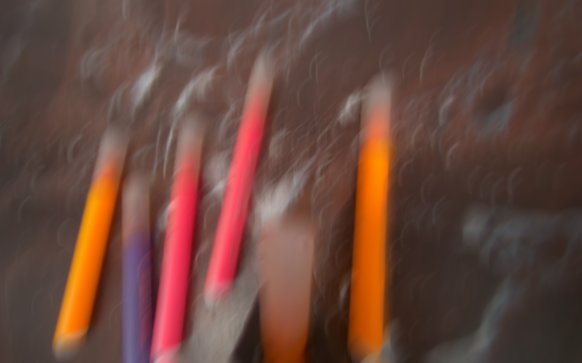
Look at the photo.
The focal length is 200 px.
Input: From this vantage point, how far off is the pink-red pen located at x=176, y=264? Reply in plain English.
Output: That's 12.2 cm.
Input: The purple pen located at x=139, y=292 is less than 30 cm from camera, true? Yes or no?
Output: yes
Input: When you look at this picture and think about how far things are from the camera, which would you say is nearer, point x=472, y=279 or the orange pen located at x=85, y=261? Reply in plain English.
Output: Point x=472, y=279 is closer to the camera.
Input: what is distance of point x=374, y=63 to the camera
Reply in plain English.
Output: Approximately 12.7 cm.
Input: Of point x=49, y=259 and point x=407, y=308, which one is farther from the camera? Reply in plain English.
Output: I think point x=49, y=259.
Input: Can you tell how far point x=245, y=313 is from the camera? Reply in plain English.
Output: Estimated at 12.2 cm.
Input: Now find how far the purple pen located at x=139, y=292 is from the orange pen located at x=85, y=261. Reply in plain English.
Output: Around 4.7 cm, point to point.
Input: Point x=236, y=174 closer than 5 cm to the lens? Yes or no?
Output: no
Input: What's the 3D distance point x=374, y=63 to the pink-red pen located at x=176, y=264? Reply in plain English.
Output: Around 16.7 cm, point to point.
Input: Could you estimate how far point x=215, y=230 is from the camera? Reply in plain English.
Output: That's 13.3 cm.
